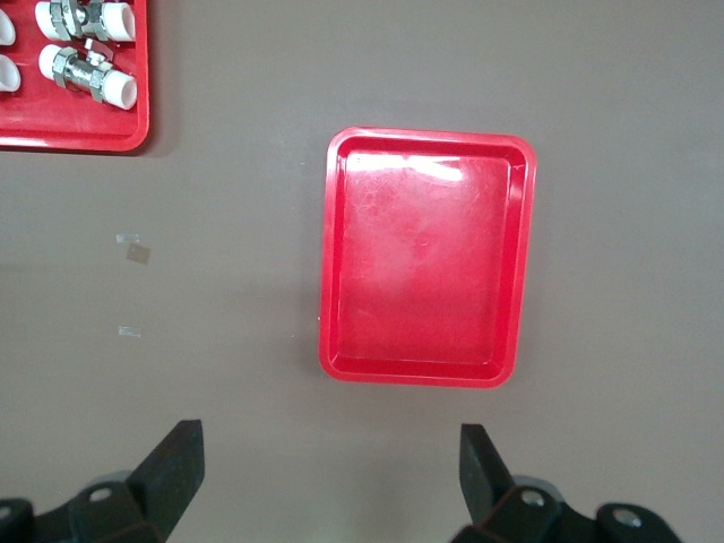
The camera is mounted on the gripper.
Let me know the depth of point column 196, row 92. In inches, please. approximately 22.1in
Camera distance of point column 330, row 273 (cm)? approximately 56.7cm
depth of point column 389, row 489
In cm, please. approximately 64.6cm
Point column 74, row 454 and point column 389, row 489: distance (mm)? approximately 468mm
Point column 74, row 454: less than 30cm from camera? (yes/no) no
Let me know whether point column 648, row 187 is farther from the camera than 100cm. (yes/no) no
